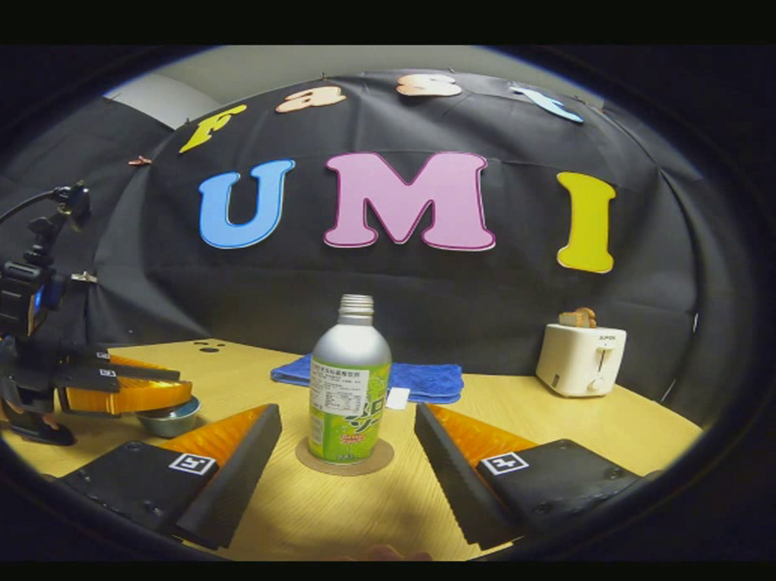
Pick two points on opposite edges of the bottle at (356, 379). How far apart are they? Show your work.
Physical span: about 6.4 cm
Opposite edges: (311, 377), (388, 381)
Span in the image = sqrt((388 - 311)^2 + (381 - 377)^2) = 77 px
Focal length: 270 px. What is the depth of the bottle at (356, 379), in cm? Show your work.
Depth = focal length * physical span / span in the image = 270 * 6.4 / 77 = 22.4 cm
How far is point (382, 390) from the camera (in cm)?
21.8
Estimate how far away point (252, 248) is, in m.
0.655
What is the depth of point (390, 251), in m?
0.564
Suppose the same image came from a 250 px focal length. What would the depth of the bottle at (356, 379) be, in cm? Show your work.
Depth = focal length * physical span / span in the image = 250 * 6.4 / 77 = 20.8 cm
